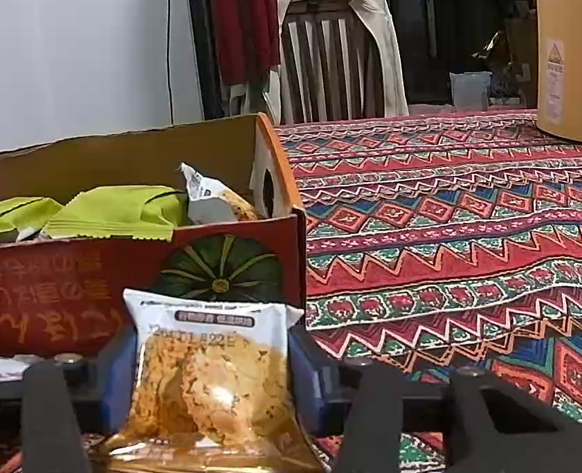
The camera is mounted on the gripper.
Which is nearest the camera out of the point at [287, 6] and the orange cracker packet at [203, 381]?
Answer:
orange cracker packet at [203, 381]
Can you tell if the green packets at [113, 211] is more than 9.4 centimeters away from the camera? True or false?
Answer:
true
